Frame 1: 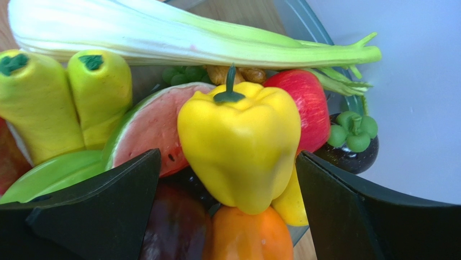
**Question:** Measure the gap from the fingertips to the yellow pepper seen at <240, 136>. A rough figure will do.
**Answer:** 3 centimeters

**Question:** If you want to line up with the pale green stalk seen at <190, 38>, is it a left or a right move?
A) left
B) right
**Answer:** A

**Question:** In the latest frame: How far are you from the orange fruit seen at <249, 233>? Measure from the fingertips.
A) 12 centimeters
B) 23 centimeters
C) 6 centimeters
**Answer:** C

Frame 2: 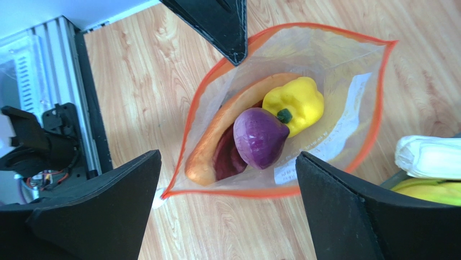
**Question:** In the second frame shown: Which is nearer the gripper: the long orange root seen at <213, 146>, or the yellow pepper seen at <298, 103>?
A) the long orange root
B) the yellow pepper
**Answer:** A

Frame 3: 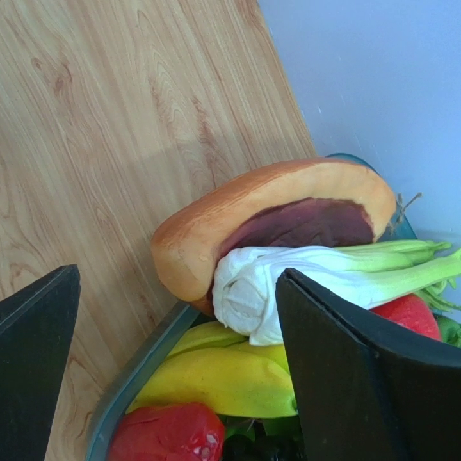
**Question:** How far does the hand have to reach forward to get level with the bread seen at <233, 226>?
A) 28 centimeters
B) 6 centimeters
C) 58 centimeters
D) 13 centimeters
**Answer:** B

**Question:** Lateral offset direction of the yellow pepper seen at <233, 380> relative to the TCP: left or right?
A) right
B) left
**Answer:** A

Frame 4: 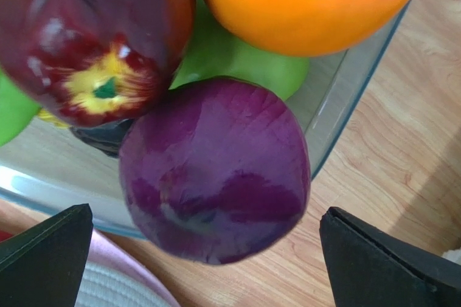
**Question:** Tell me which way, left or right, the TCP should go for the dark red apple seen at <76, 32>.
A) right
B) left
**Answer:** B

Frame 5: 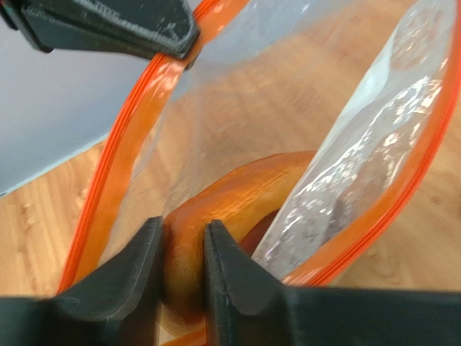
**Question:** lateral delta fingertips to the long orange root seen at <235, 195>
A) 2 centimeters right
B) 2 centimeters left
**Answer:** A

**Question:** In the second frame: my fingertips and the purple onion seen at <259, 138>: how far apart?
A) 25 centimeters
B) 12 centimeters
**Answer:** B

